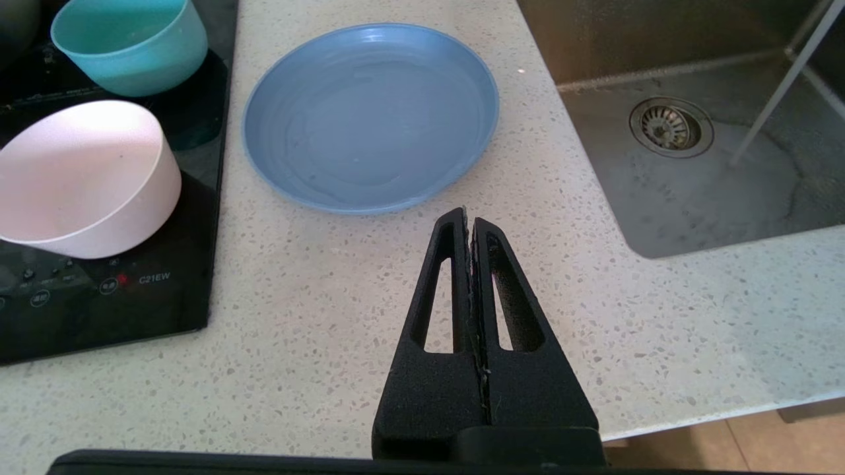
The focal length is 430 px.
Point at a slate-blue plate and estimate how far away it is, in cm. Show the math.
Location: (370, 115)
Edge pixels: (242, 137), (498, 101)
Size in the image = √((498 − 242)² + (137 − 101)²) = 259 px
Real size ≈ 19.7 cm
Depth = focal length × real size ÷ size in the image = 430 × 19.7 ÷ 259 = 32.7 cm
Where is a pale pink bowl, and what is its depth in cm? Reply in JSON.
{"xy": [82, 178], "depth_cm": 32.8}
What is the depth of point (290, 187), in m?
0.312
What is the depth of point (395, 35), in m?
0.384
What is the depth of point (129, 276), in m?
0.293
